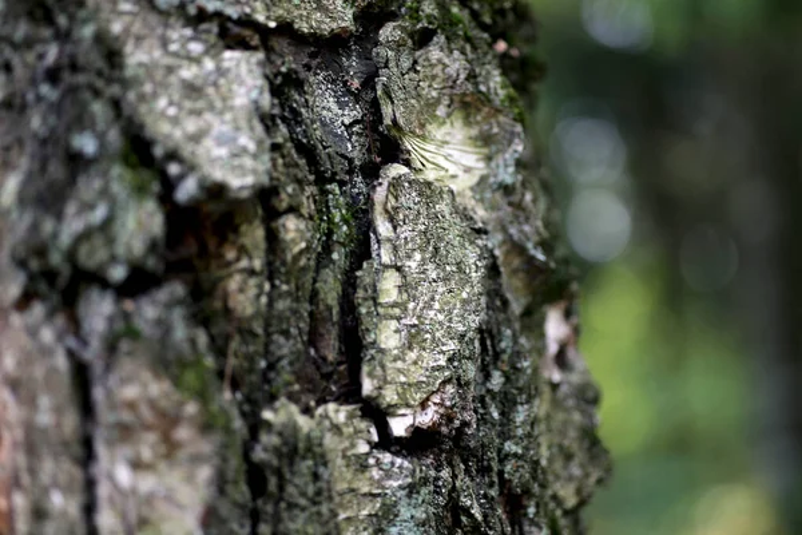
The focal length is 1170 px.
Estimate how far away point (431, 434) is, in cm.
38.2
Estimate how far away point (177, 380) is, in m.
0.326
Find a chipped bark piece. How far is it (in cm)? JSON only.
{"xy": [423, 301], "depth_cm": 38.3}
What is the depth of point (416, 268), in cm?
38.4
